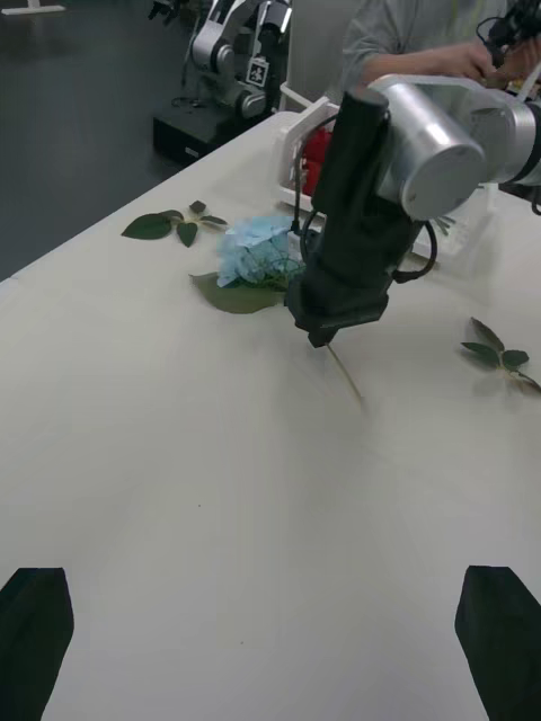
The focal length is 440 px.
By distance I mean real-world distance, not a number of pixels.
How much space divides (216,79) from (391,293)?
6.388ft

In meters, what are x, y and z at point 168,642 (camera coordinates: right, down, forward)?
(-0.074, 0.211, 0.327)

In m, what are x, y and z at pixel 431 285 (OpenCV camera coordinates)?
(0.263, -0.122, 0.712)

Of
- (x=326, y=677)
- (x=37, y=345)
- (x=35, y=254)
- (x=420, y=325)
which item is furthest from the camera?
(x=35, y=254)

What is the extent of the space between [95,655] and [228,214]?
62.4 centimetres

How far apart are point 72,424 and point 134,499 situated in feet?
0.34

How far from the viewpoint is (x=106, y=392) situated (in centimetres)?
46.1

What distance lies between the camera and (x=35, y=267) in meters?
0.56

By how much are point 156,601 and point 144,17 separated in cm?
526.3

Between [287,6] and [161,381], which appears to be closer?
[161,381]

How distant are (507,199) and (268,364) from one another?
825mm

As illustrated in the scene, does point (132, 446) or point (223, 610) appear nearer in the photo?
point (223, 610)

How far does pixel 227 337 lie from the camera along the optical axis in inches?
21.52

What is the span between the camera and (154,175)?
2292mm

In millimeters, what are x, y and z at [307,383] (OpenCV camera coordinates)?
(46, 27, 522)

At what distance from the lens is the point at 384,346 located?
592 millimetres

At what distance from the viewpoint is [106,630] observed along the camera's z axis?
1.063ft

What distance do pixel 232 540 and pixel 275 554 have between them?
3.9 centimetres

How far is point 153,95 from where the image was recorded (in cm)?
297.7

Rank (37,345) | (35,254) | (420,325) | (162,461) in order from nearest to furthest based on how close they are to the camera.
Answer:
(162,461)
(37,345)
(420,325)
(35,254)

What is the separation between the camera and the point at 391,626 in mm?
363

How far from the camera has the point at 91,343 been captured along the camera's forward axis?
501mm

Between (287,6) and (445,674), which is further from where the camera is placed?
(287,6)
